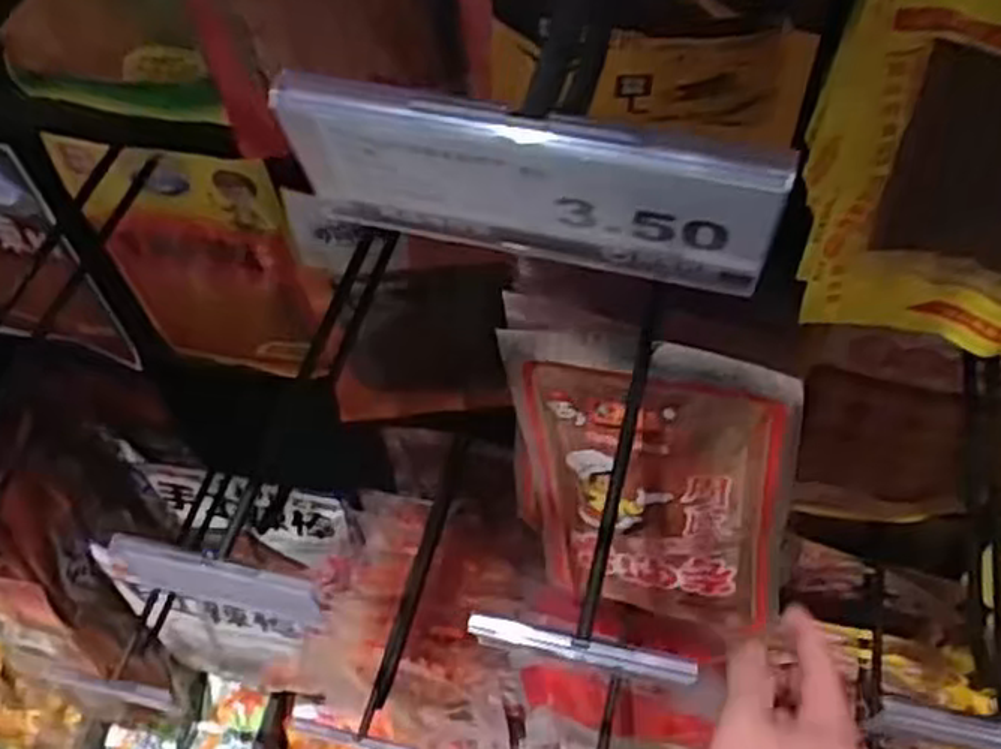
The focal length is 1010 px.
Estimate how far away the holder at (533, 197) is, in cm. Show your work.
Edges: (275, 115), (788, 201)
Physical span ~ 10.6 cm
Span in pixels = sqrt((788 - 275)**2 + (201 - 115)**2) = 520 px
Distance from the camera = focal length * physical span / span in pixels = 1010 * 10.6 / 520 = 20.6 cm
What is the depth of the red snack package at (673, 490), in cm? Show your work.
Edges: (512, 402), (802, 402)
Physical span ~ 19.1 cm
Span in pixels = 802 - 512 = 290 px
Distance from the camera = focal length * physical span / span in pixels = 1010 * 19.1 / 290 = 66.5 cm
